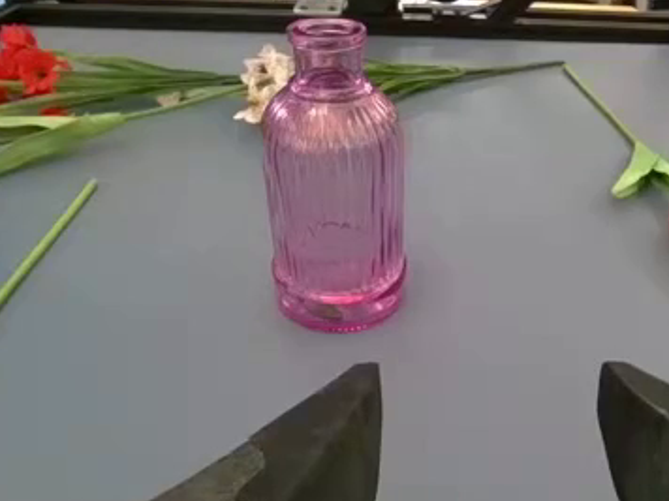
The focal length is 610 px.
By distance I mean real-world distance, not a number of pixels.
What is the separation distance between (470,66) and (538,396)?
0.423 metres

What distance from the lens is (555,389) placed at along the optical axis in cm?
25.6

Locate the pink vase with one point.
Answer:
(329, 181)

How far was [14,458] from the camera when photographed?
245mm

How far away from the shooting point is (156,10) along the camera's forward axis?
702mm

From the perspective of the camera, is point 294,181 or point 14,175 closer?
point 294,181

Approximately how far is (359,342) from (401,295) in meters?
0.033

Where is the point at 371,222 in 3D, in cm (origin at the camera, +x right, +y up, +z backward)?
(1.7, 1.2, -26.6)

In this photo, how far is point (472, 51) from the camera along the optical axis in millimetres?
634

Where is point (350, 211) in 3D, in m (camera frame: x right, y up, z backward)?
(0.008, 0.016, -0.260)

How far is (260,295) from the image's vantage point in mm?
319

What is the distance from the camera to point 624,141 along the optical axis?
1.499 feet

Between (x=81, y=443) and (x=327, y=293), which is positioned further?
(x=327, y=293)

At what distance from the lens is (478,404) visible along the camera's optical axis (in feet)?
0.826

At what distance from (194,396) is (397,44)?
494 millimetres

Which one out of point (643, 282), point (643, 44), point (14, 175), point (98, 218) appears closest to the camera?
point (643, 282)

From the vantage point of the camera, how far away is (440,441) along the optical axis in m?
0.238

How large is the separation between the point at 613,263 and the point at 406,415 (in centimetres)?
16.2
